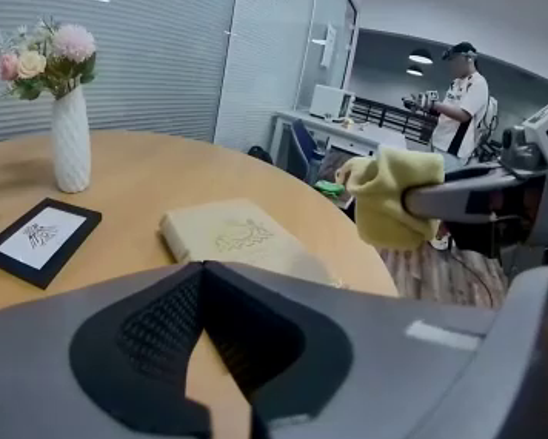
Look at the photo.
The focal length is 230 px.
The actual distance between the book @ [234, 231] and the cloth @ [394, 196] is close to 202 millimeters.
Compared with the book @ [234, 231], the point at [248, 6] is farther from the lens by 629 millimeters.
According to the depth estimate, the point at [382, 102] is 3781 millimeters from the camera.
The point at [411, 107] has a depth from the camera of 3635 millimeters.
